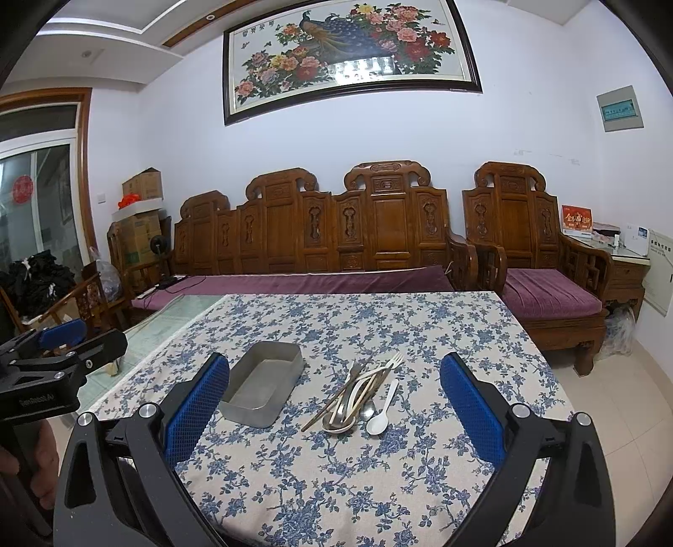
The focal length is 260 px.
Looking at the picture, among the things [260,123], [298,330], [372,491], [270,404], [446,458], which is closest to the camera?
[372,491]

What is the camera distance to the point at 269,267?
169.7 cm

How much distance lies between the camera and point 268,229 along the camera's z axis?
167.8 centimetres

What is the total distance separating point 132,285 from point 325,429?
6.221ft

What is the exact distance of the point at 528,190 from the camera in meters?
1.206

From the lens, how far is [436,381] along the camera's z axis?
18.49 inches

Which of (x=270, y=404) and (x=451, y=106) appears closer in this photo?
(x=270, y=404)

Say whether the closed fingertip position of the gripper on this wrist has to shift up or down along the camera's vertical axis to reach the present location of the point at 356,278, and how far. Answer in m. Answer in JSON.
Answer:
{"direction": "up", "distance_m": 0.067}

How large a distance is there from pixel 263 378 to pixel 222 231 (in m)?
1.541

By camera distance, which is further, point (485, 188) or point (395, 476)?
point (485, 188)

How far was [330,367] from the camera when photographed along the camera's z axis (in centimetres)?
56.0

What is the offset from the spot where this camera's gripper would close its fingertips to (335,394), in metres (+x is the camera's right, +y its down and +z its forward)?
(0.001, 0.177, 0.340)

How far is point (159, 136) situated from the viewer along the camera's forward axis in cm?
171.2

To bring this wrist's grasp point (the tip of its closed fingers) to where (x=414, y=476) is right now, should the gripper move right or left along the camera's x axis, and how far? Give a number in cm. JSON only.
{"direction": "right", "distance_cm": 11.2}

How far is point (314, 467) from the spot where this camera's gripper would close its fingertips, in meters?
0.307

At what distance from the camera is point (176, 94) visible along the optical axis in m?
1.528

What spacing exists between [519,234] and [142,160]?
324.2cm

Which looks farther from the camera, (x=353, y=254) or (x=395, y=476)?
(x=353, y=254)

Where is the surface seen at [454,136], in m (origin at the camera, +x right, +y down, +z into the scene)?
(0.729, -0.899, 1.268)

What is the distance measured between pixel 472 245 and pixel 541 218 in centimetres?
86.1

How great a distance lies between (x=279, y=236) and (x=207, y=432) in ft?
4.652

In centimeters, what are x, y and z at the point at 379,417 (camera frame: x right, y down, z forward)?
(7.7, 23.0, 40.0)

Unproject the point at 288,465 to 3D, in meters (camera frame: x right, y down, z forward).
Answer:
(-0.072, 0.279, 0.323)

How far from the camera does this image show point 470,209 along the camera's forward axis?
1.350 meters

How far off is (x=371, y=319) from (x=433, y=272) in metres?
0.752

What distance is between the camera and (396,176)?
1425 mm

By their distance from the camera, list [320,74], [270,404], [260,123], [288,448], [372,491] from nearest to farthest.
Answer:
[372,491] < [288,448] < [270,404] < [320,74] < [260,123]
